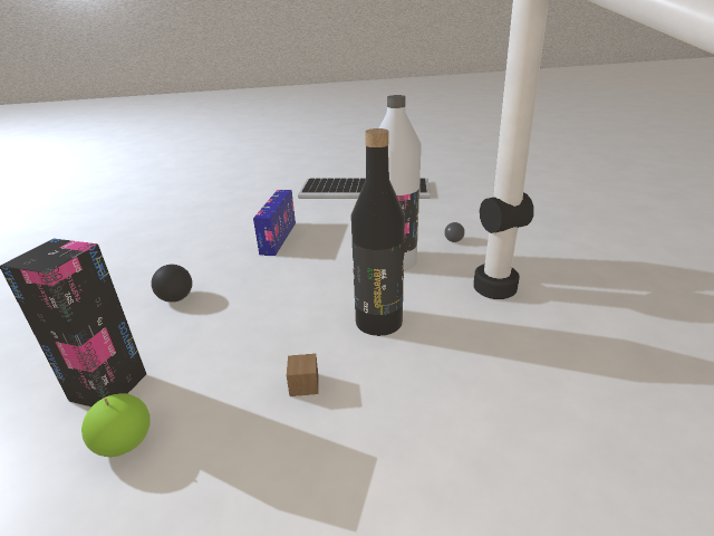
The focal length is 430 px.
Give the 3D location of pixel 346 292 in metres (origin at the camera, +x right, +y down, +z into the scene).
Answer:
(-0.019, 0.043, 0.783)

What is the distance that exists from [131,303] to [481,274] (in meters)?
0.620

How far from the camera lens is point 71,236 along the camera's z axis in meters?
1.031

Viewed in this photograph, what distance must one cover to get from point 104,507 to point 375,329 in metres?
0.393

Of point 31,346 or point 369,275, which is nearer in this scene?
point 369,275

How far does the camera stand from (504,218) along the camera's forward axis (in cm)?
66.9

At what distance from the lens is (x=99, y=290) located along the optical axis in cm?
52.2

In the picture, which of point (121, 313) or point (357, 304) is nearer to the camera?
point (121, 313)

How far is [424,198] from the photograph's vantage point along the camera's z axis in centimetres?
115.8

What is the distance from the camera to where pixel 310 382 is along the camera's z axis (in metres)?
0.561

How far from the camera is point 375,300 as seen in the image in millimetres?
640

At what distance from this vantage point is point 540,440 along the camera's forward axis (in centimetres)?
50.0

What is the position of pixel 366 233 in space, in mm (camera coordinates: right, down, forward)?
(13, -46, 589)

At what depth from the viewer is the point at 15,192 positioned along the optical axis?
131.8 centimetres

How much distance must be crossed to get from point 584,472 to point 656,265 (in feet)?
1.760

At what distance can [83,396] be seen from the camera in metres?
0.559

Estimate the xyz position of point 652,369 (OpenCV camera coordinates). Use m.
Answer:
(0.402, 0.137, 0.592)

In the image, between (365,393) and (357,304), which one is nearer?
(365,393)

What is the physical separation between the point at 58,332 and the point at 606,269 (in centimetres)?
87.6

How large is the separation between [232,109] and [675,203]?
2.104 m

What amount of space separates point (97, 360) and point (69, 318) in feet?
0.232
